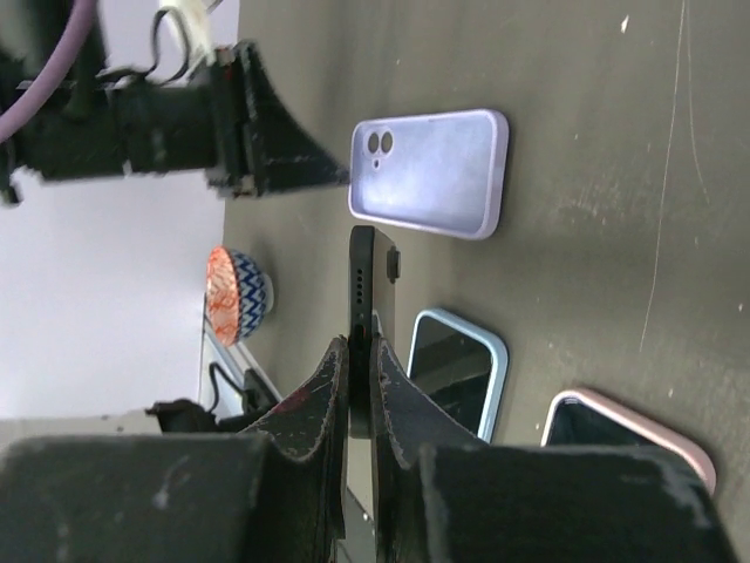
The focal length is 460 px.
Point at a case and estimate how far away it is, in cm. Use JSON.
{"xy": [430, 175], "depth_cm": 31.8}
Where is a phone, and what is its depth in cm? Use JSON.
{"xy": [365, 283], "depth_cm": 14.0}
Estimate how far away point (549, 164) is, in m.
0.25
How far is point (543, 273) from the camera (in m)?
0.25
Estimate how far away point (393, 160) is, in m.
0.35
